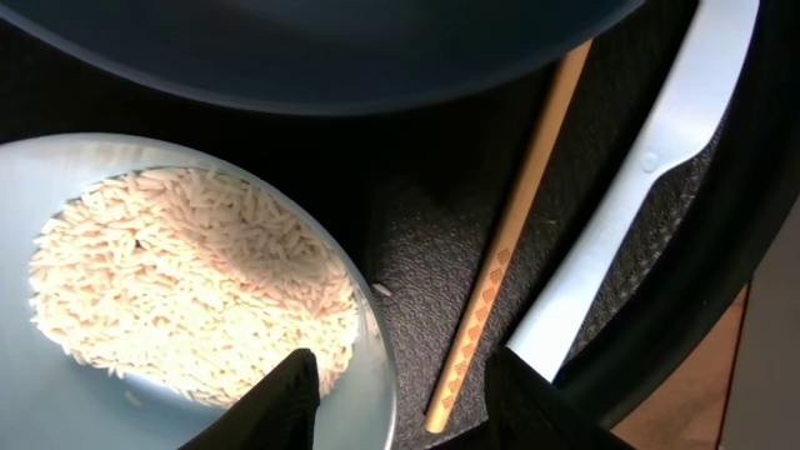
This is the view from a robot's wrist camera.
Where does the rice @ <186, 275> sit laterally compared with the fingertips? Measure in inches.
Left by 2.5 inches.

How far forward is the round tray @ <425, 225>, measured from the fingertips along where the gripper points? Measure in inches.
1.9 inches.

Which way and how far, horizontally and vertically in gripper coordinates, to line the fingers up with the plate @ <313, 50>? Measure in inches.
Left by 0.9 inches / up by 2.6 inches.

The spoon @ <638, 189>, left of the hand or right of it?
Right.

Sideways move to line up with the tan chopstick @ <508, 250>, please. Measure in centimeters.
Right by 3.5 centimeters.

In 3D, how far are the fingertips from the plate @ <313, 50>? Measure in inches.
3.3 inches.

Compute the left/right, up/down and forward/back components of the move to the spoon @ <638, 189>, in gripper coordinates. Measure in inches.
Right by 3.0 inches / up by 1.0 inches / forward by 1.9 inches.

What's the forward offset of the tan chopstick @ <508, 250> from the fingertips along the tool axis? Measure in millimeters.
45 millimeters.

